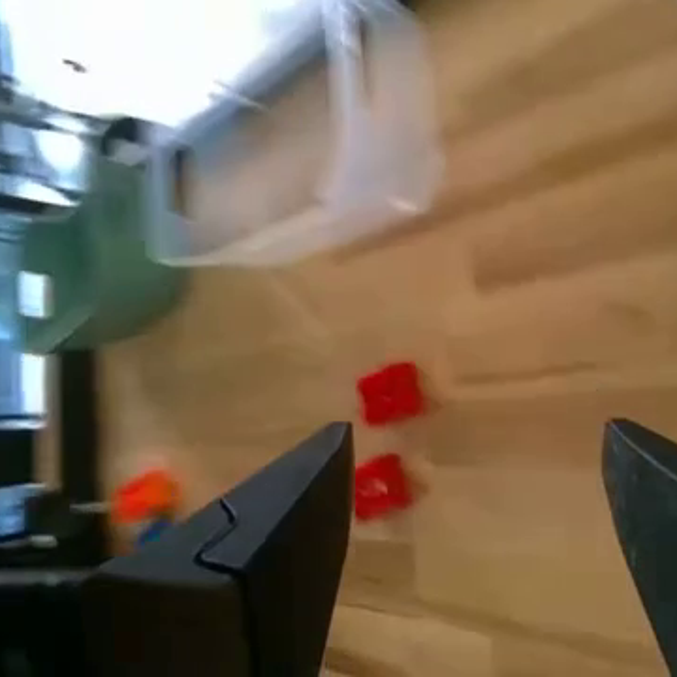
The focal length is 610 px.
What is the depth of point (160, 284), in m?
0.52
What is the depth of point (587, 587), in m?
0.28
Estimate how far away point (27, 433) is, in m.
0.93
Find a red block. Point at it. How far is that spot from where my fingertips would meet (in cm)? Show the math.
Where the fingertips would meet: pixel (486, 445), depth ≈ 10.9 cm
Red block: pixel (380, 478), depth ≈ 35.1 cm
Ahead = object depth - fingertip depth = 35.1 - 10.9 = 24.2 cm
Right of the fingertips ≈ -3.7 cm
Down from the fingertips ≈ 6.0 cm
Straight-line distance = √(ahead² + right² + down²) = √(24.2² + (-3.7)² + 6.0²) = 25.2 cm
